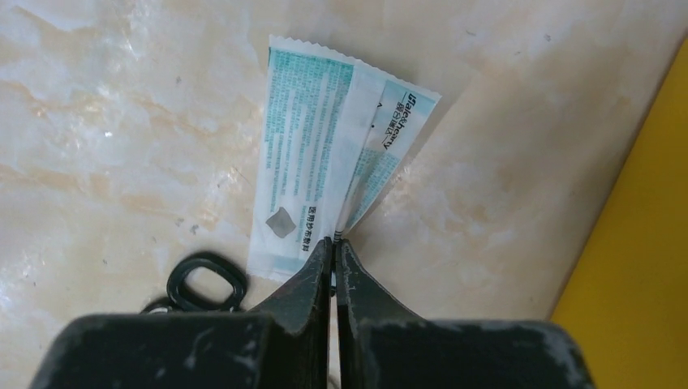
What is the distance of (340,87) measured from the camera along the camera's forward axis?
0.430 feet

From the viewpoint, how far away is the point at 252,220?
0.151 metres

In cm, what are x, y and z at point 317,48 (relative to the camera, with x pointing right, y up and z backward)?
(-1.0, 5.4, -12.7)

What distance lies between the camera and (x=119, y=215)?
0.149 m

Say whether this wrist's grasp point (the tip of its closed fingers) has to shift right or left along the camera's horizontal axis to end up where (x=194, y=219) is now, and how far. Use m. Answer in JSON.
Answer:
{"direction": "left", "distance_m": 0.060}

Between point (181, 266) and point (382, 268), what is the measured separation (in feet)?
0.295

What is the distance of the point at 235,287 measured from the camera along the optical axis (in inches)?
6.21

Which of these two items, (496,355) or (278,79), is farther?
(278,79)

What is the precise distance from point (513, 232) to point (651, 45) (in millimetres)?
88

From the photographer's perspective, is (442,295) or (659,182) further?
(442,295)

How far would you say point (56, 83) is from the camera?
0.429 feet

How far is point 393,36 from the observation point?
129mm

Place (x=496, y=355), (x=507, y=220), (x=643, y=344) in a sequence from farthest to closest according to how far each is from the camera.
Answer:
(x=507, y=220)
(x=643, y=344)
(x=496, y=355)

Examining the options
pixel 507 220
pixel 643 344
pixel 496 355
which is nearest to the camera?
pixel 496 355

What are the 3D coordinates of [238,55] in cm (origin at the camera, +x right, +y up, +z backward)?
(-3.9, 5.3, -13.0)

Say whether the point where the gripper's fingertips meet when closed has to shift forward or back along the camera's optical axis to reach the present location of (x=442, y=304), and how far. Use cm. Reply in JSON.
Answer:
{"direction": "forward", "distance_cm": 1.9}

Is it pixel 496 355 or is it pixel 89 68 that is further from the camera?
pixel 89 68

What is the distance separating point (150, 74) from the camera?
13.1 cm

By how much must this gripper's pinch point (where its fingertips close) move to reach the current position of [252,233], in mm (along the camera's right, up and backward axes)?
(-36, 4, -4)

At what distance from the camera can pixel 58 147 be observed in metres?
0.138

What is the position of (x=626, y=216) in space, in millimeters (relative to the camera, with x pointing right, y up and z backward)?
(113, -8, -139)

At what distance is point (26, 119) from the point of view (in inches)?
5.29

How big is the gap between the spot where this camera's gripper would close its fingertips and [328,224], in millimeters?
9

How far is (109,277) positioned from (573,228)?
0.212m

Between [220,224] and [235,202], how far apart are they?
12mm

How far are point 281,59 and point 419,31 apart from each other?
52 mm

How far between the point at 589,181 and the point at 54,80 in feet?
0.719
